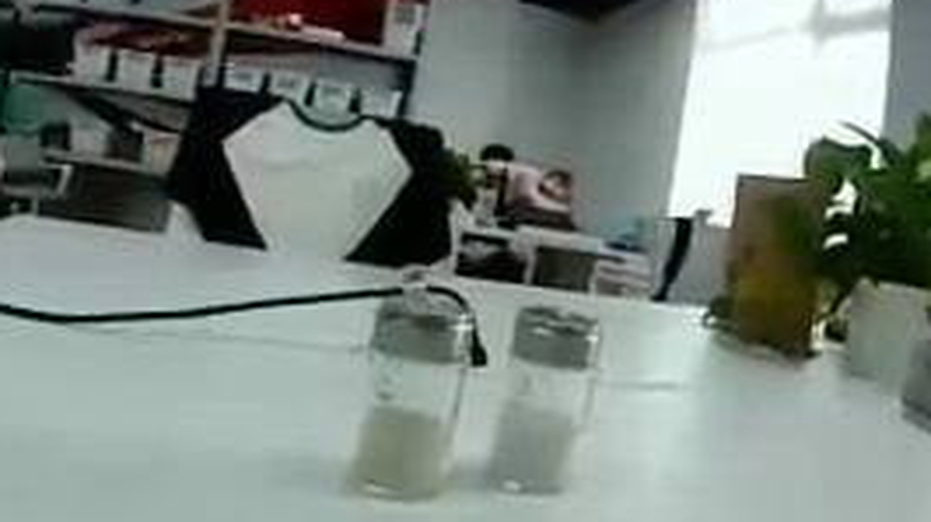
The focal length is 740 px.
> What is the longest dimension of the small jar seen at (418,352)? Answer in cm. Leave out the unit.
9
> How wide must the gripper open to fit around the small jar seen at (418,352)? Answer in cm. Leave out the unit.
4
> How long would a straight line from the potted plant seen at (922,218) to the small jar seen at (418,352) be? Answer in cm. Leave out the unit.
82
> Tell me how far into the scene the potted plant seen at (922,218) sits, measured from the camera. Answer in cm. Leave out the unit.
79
